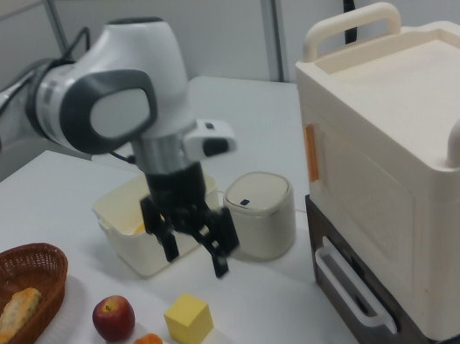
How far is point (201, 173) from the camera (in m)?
0.677
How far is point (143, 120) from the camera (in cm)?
57.6
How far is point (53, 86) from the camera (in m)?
0.567
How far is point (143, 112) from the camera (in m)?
0.575
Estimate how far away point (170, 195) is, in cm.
66.0
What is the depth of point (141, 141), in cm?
62.9
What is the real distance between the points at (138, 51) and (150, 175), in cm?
16.6
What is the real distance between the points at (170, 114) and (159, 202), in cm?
12.1
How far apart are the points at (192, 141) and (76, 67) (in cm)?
15.9
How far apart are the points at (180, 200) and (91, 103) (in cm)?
18.5
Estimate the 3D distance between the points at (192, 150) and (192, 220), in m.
0.103
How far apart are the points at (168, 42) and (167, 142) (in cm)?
11.4
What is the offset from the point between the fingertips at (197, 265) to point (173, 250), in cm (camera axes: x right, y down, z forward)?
-3.4, -1.9, 2.3
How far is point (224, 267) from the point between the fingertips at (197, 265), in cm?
5.8
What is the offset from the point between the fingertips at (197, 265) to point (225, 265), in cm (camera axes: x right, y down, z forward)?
3.6, -0.8, -4.5
